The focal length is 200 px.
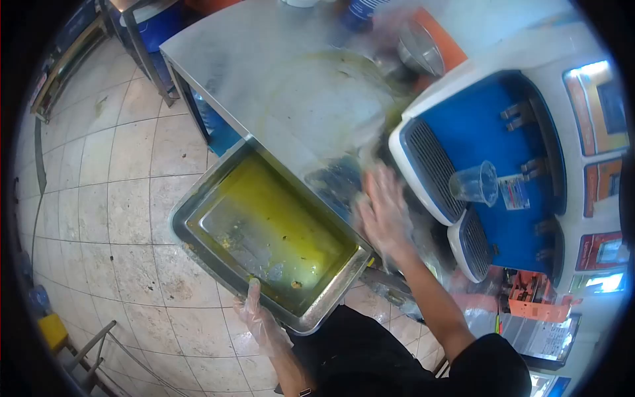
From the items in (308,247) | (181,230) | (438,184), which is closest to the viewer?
(181,230)

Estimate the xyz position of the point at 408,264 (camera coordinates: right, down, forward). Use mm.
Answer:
(159, 124, 351)

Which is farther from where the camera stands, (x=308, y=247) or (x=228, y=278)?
(x=308, y=247)

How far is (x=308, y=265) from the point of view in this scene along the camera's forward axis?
1.432ft

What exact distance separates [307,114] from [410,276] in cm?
37.8

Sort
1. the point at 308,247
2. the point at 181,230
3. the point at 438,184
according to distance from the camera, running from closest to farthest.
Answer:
the point at 181,230
the point at 438,184
the point at 308,247

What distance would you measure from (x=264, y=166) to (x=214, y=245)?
0.195 m

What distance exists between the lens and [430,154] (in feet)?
1.230

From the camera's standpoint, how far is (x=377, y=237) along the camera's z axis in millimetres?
370

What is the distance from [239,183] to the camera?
1.289 feet

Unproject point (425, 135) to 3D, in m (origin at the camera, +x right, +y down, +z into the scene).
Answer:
(0.209, -0.132, 0.372)

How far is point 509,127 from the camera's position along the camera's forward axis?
21.3 centimetres

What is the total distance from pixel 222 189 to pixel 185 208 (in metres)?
0.092

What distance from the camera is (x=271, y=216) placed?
414mm

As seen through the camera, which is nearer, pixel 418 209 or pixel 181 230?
pixel 181 230

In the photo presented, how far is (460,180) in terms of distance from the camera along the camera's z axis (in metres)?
0.391

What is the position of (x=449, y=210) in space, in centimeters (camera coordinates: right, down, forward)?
(27.6, 2.4, 38.9)

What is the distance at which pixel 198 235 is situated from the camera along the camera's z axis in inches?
13.52

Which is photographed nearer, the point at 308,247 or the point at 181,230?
the point at 181,230

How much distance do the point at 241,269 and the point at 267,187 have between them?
0.590 feet

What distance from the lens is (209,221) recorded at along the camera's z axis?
0.357 metres

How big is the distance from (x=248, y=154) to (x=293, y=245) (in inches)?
8.54

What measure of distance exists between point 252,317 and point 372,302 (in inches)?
46.88
